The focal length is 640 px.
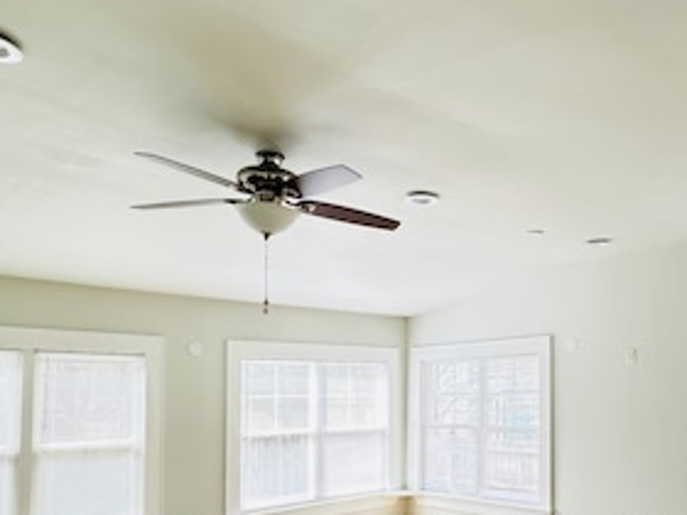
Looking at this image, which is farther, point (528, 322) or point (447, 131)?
point (528, 322)

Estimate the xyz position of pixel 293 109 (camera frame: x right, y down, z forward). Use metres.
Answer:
(-0.15, -0.55, 2.74)

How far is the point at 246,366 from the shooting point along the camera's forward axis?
20.9 feet

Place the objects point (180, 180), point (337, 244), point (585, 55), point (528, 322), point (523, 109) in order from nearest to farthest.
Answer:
point (585, 55), point (523, 109), point (180, 180), point (337, 244), point (528, 322)

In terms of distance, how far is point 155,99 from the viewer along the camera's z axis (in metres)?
2.76

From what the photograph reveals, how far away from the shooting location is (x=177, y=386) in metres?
5.97

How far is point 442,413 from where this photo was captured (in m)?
6.80

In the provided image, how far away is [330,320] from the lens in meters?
6.92

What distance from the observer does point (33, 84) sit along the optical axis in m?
2.73

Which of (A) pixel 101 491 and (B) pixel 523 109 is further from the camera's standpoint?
(A) pixel 101 491

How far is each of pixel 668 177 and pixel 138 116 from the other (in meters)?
2.48

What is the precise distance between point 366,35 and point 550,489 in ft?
15.2

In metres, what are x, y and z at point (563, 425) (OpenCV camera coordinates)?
(2.01, 1.53, 5.40)

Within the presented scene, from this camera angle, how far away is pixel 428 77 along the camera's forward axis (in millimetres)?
2405

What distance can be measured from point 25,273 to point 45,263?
311mm

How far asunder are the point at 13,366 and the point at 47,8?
152 inches

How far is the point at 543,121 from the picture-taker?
8.75ft

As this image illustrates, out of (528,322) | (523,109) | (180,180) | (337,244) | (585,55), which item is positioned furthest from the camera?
(528,322)

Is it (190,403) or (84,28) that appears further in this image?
(190,403)

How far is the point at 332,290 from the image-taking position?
6233 mm

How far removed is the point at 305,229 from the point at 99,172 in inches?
52.3

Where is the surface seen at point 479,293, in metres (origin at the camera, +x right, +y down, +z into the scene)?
(1.44, 0.38, 6.47)

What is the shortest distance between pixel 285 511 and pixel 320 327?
187 centimetres
